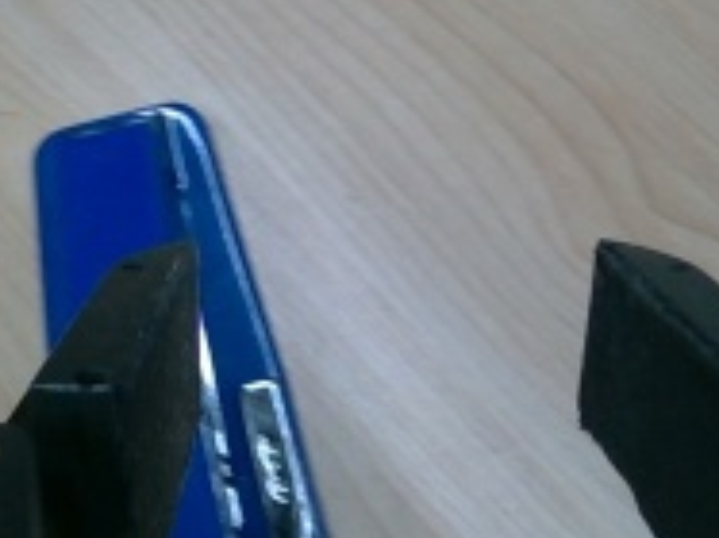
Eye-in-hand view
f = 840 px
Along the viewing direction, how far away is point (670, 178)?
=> 0.232 metres.
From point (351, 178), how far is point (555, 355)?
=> 0.072 metres.
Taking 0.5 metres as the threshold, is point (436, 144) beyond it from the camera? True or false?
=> False.
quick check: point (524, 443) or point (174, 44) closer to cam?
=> Point (524, 443).
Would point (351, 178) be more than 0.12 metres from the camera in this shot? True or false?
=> True.
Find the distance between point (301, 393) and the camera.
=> 0.209 metres.
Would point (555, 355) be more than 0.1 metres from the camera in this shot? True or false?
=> True.
